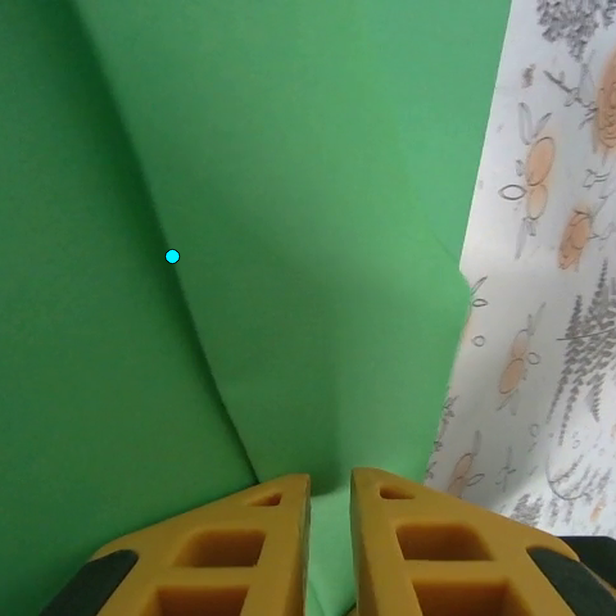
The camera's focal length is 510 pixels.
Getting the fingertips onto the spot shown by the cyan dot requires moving 20 mm left, 50 mm up and 10 mm back.
